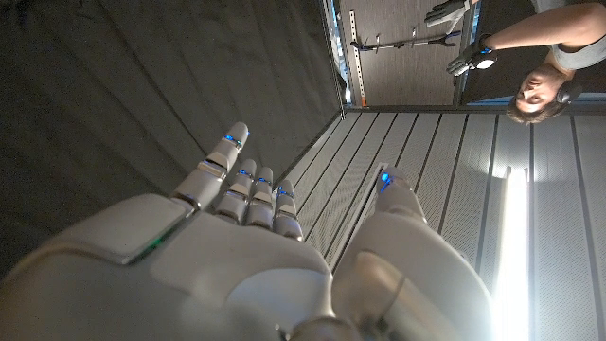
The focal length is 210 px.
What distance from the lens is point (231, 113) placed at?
2.469ft

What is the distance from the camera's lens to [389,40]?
180.1 centimetres

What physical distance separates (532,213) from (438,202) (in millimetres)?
416

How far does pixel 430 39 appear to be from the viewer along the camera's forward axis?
161.2cm

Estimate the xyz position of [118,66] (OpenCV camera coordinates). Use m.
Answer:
(-0.418, -0.233, 0.487)

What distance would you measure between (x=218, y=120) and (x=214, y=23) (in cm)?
26.5

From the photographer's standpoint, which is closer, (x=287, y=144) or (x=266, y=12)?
(x=266, y=12)

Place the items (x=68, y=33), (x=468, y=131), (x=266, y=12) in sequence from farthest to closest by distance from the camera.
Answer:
(x=468, y=131) > (x=266, y=12) > (x=68, y=33)

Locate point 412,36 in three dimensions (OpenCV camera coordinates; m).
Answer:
(0.903, -1.022, 1.670)

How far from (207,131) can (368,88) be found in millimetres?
2019

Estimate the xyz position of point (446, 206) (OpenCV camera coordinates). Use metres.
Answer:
(0.951, 0.187, 1.352)

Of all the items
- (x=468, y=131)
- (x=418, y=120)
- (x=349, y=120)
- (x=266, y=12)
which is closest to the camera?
(x=266, y=12)

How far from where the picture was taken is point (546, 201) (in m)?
1.09

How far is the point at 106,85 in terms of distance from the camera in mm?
479

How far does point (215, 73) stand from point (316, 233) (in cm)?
122.5

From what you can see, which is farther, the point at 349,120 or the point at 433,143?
the point at 349,120

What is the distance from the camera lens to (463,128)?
5.454ft

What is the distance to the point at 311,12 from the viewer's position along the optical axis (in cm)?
92.2

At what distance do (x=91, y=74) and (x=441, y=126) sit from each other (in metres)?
2.12

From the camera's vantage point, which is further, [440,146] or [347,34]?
[347,34]

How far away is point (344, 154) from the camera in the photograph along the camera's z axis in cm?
203.4

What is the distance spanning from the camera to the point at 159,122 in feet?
1.92

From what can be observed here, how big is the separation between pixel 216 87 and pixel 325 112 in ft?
2.13
